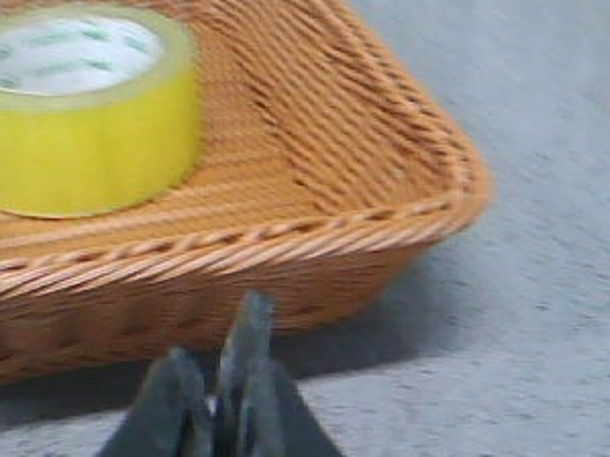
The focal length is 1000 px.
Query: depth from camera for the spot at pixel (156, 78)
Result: about 40.1 cm
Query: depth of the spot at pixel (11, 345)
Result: about 31.5 cm
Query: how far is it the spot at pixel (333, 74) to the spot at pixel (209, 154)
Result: about 6.8 cm
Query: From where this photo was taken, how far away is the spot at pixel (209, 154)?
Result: about 45.6 cm
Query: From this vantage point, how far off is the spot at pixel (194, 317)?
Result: about 33.0 cm
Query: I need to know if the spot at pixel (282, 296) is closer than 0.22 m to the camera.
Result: no
